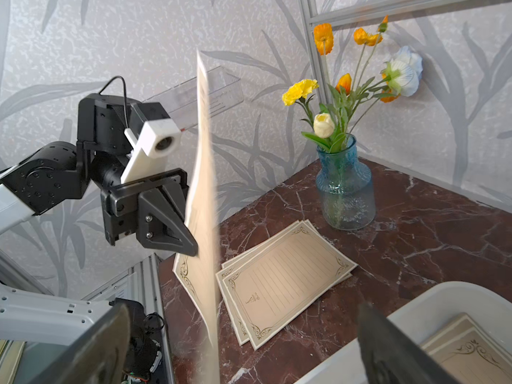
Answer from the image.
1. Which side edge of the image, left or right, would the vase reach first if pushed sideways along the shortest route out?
Right
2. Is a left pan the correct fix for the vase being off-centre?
No
